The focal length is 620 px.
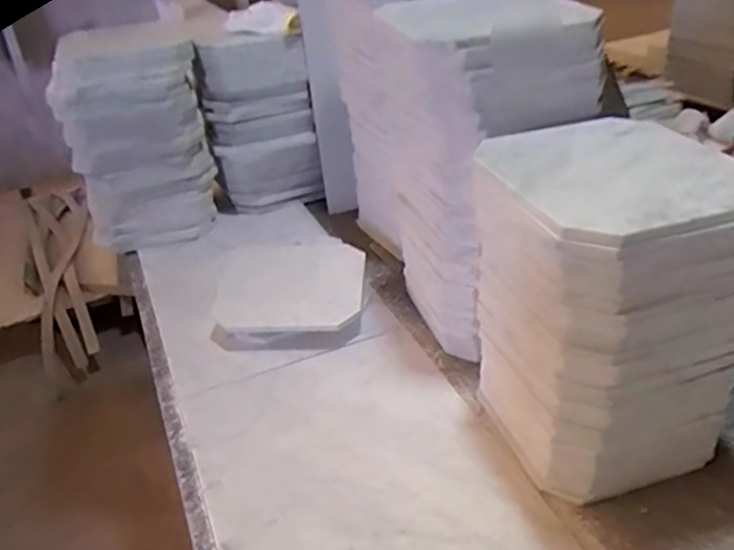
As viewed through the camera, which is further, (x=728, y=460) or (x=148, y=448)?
(x=148, y=448)

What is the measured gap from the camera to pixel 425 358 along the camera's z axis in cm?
79.5

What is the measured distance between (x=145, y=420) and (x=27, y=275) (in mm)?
1033

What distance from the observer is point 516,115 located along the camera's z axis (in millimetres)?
612

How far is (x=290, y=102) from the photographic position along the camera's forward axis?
1.098m

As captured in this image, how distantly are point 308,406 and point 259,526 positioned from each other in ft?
0.512

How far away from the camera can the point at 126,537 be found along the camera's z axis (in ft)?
5.196

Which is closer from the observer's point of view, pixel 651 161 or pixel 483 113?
pixel 651 161

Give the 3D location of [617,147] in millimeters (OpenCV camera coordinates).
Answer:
(228, -116, 574)

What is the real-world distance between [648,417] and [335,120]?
69.7cm

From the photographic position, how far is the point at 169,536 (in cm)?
148.7

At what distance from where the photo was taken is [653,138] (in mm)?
586

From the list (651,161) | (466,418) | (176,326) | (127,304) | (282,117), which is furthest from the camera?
(127,304)

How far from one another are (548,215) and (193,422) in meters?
0.475

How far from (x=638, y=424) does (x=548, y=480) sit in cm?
10.7

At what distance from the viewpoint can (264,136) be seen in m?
1.103

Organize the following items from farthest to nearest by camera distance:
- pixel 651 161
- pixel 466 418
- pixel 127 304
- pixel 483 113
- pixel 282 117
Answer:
pixel 127 304 → pixel 282 117 → pixel 466 418 → pixel 483 113 → pixel 651 161

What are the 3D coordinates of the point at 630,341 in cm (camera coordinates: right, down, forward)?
(20.7, 5.2, 49.1)

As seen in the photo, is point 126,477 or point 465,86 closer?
point 465,86

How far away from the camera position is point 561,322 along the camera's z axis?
50.8 cm

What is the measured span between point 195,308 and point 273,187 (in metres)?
0.329

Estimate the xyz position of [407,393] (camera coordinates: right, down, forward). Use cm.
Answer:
(4.8, 14.1, 73.4)

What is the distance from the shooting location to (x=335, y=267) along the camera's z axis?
91.0cm
